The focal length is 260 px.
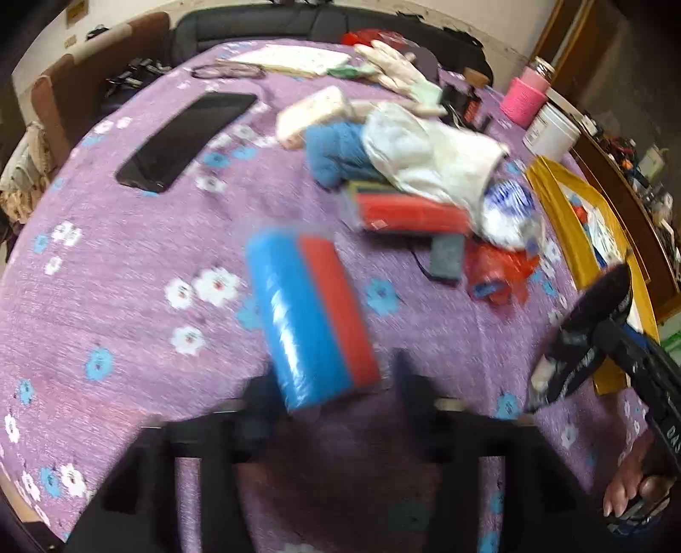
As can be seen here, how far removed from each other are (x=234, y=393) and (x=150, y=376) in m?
0.052

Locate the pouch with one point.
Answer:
(592,328)

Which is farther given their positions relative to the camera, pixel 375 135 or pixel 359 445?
pixel 375 135

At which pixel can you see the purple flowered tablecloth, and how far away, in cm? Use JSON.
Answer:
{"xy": [128, 277], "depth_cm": 13.2}

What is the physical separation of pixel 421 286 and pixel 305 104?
0.192m

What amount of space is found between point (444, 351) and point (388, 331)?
39 mm

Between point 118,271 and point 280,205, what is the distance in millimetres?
128

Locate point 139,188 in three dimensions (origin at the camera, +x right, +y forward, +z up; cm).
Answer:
(-17.1, 16.4, 8.4)

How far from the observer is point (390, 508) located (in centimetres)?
10.2

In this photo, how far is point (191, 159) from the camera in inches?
7.11

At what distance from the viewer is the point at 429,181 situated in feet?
0.531

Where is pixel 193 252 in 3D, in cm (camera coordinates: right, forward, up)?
(-9.4, 14.9, 2.2)

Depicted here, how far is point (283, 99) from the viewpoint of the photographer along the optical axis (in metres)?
0.255

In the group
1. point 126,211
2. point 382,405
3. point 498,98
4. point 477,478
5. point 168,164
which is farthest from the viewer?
point 498,98

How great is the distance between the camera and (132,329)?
11.9 centimetres

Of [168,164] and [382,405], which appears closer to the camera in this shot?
[382,405]

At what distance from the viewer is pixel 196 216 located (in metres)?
0.161

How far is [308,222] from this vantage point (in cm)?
17.5

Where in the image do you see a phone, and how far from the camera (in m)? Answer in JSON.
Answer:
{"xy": [187, 141], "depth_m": 0.187}

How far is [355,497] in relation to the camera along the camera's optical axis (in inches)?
4.09
